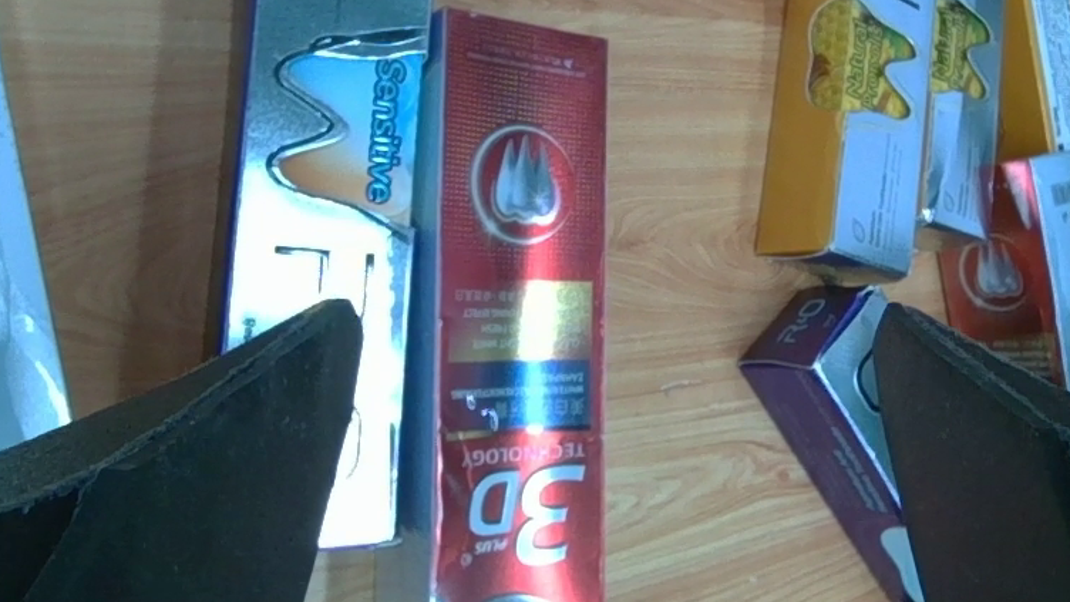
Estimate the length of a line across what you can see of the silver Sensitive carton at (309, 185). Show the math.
True size ≈ 4.7 cm
Opposite edges: (229, 180), (415, 192)
Apparent size = √((415 − 229)² + (192 − 180)²) = 186 px
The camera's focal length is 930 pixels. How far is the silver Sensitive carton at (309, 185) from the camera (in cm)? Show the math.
Distance from the camera = focal length × true size / apparent size = 930 × 4.7 / 186 = 23.5 cm
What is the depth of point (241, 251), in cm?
22.4
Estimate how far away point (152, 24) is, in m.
0.252
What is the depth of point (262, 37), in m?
0.231
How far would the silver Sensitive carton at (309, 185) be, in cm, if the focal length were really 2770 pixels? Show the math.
Distance from the camera = focal length × true size / apparent size = 2770 × 4.7 / 186 = 70.0 cm
